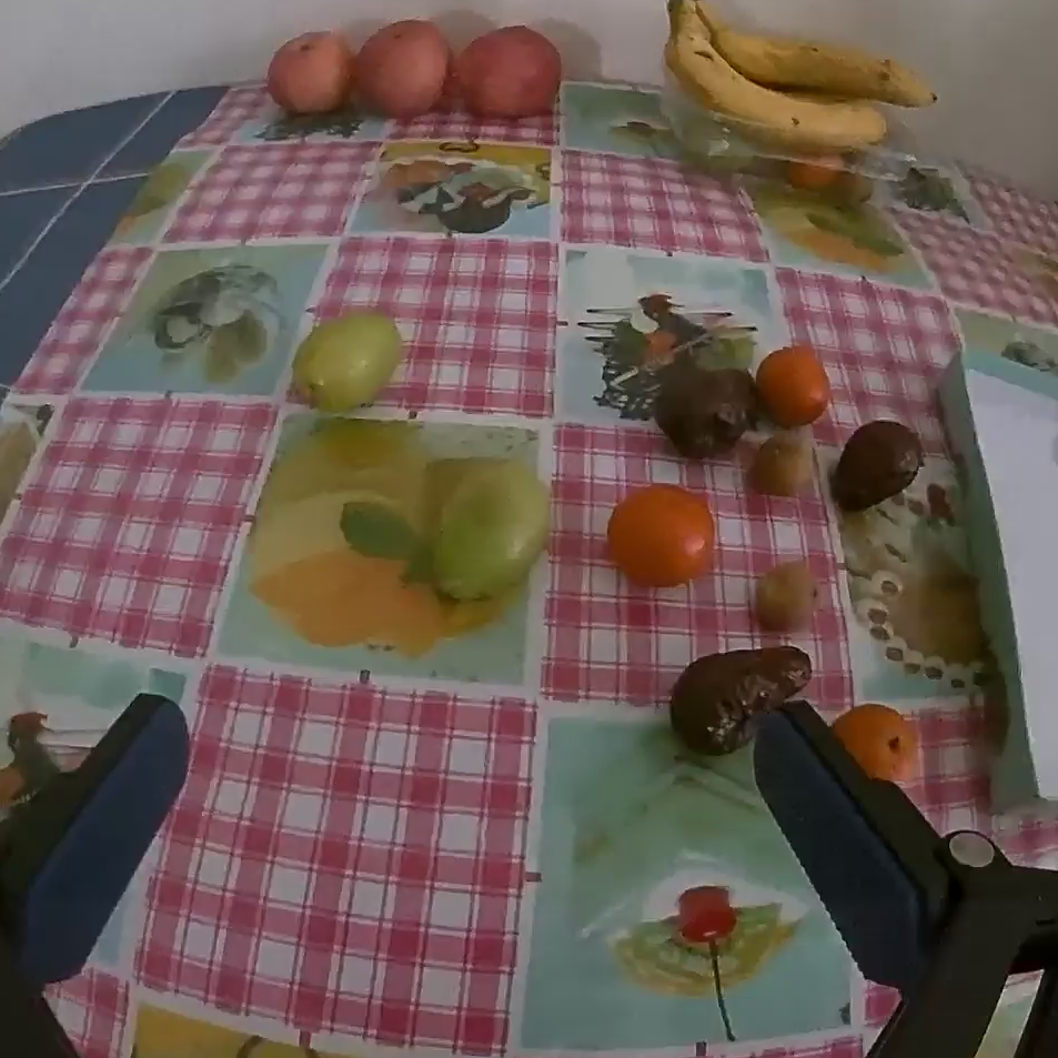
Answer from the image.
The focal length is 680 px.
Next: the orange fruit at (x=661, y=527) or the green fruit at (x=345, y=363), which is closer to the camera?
The orange fruit, it seems.
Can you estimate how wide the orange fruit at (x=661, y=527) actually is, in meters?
Approximately 0.038 meters.
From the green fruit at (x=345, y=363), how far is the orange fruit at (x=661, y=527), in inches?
5.6 inches
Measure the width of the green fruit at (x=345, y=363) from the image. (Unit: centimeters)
About 5.1 centimeters, judging by the image.
